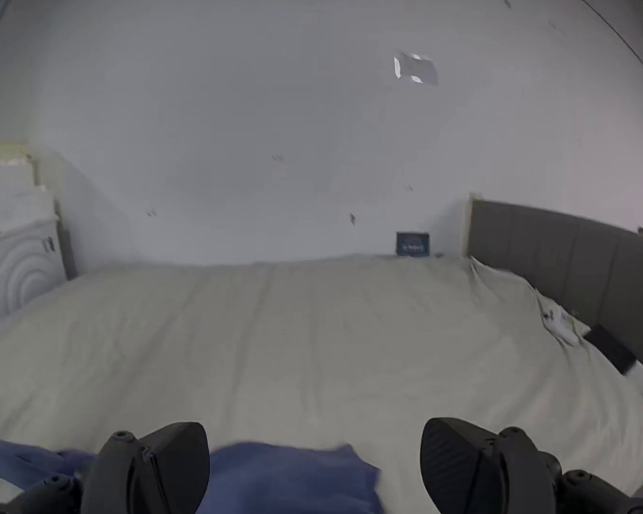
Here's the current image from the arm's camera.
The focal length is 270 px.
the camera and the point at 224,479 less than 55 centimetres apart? Yes
